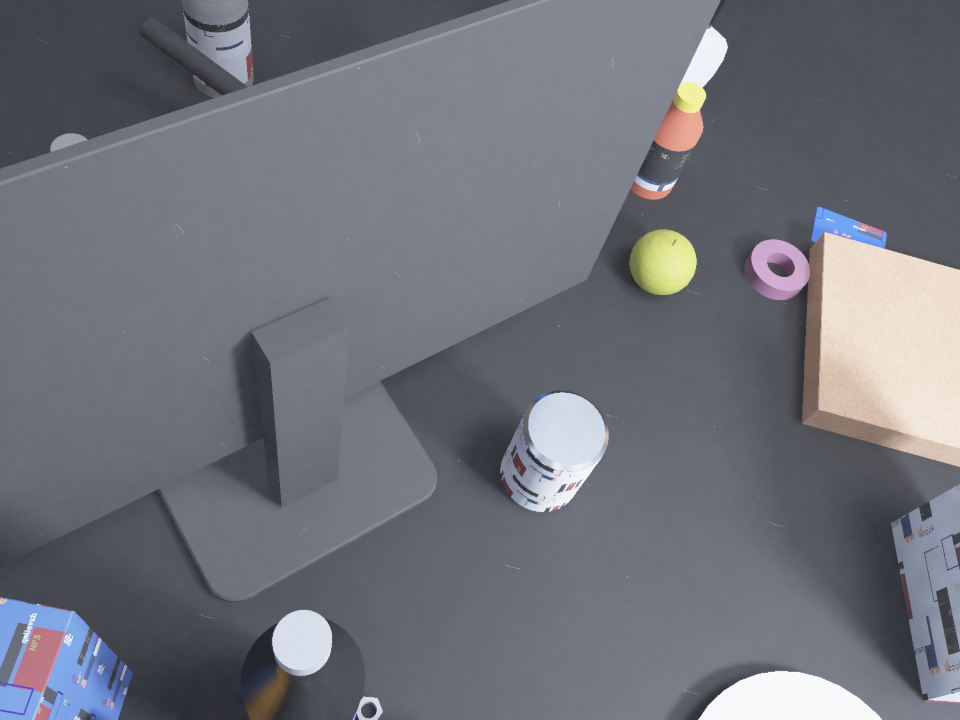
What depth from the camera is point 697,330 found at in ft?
3.19

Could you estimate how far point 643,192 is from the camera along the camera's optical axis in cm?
103.9

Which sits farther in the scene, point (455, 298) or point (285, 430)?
point (455, 298)

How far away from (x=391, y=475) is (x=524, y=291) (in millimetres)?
206

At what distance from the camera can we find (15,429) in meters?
0.52

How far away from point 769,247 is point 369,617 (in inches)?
23.05

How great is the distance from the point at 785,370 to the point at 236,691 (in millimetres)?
617

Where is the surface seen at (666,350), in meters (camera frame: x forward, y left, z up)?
(0.953, -0.193, 0.010)

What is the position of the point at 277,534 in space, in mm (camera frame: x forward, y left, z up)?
(788, 173, -149)

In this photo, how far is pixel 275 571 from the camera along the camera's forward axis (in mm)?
774

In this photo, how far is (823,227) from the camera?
106.7cm

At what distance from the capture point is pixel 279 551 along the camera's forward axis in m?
0.78

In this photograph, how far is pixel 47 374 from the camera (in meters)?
0.49

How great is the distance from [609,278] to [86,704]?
2.068 ft

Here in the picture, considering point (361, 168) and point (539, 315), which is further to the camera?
point (539, 315)

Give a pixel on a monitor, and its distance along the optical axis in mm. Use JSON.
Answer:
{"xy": [284, 229], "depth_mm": 505}

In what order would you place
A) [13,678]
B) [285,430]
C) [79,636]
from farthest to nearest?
[285,430] → [79,636] → [13,678]

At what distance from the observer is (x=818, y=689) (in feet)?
2.60
